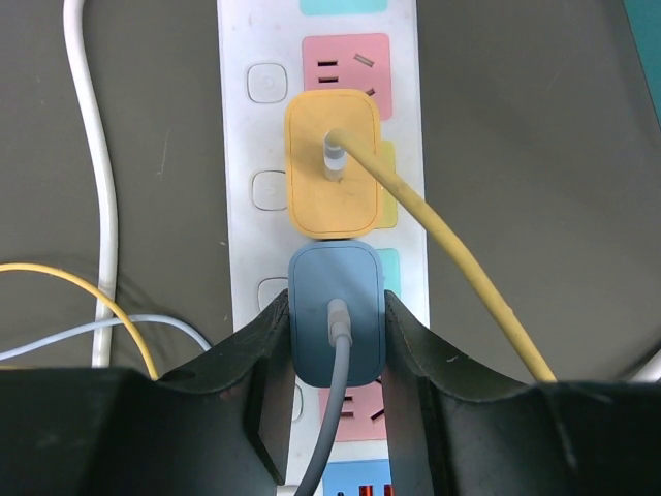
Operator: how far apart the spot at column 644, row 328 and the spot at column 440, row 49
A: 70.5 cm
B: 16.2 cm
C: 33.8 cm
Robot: B
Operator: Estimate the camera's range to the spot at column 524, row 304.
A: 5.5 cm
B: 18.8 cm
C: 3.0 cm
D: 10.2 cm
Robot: B
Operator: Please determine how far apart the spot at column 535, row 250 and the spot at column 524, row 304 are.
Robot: 2.6 cm.
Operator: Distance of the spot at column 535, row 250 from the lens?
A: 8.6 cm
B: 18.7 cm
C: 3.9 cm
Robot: B
